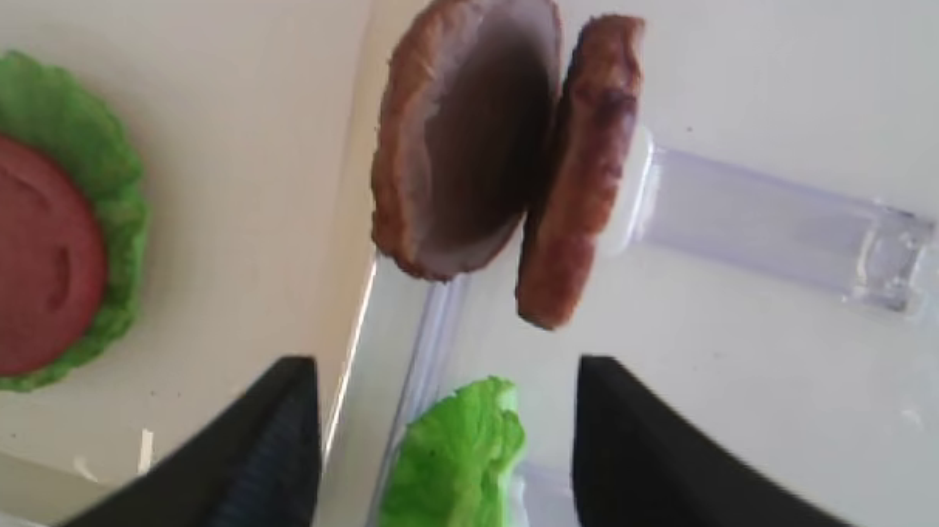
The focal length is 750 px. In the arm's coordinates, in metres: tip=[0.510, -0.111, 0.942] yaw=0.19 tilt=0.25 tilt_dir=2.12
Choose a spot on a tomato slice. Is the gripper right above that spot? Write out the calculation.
Tomato slice: at (27, 237)
Spot straight below the gripper: (476, 277)
Offset right in the image ≈ -0.151 m
Offset up in the image ≈ 0.009 m
Image right, in the arm's axes = (cos(yaw), sin(yaw)) = (cos(0.19), sin(0.19)) = (0.982, 0.189)
Image up, in the arm's axes = (-sin(yaw), cos(yaw)) = (-0.189, 0.982)
Move = offset right × image right + offset up × image up = -0.151 × (0.982, 0.189) + 0.009 × (-0.189, 0.982) = (-0.150, -0.020) m
New position = tip + move = (0.510, -0.111) + (-0.150, -0.020) = (0.360, -0.131) m
Distance to move = √((-0.150)² + (-0.020)²) = 0.151 m
Lined up (within 0.02 m)? 0.151 ≥ 0.02, so no
